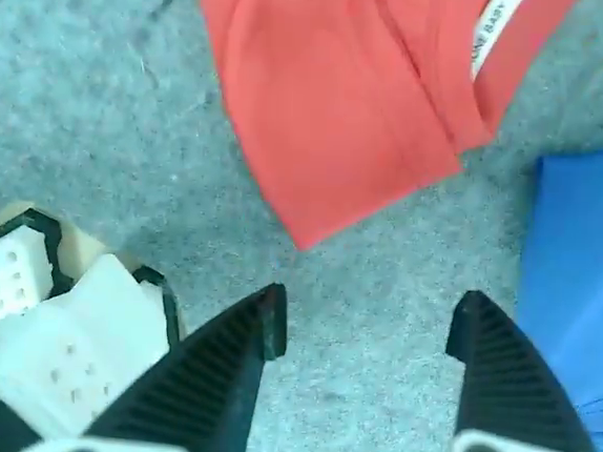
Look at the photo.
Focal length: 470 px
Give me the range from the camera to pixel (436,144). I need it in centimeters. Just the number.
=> 19.5
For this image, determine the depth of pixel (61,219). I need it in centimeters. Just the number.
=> 21.1
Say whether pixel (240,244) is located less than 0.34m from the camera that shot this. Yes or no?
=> Yes
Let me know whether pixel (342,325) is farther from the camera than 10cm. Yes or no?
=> Yes
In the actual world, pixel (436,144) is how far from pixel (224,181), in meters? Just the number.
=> 0.091
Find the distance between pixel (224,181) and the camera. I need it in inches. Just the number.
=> 8.1
